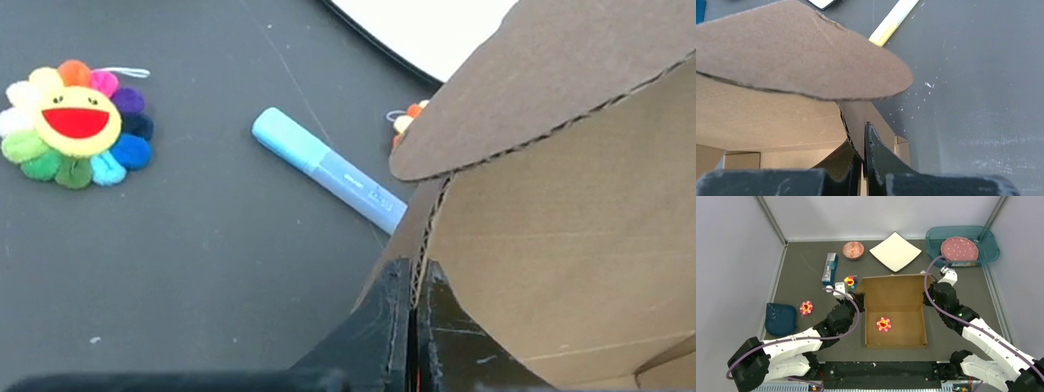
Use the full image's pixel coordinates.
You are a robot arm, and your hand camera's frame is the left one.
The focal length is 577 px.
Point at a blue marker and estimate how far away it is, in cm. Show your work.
Pixel: (330, 169)
Edges: (318, 184), (339, 155)
Apparent span = √((339 − 318)² + (184 − 155)²) = 36 px
Real span ≈ 2.2 cm
Depth = focal length × real span ÷ apparent span = 577 × 2.2 ÷ 36 = 35.3 cm
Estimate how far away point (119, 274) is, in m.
0.282
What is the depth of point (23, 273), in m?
0.264
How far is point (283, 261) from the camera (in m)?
0.325
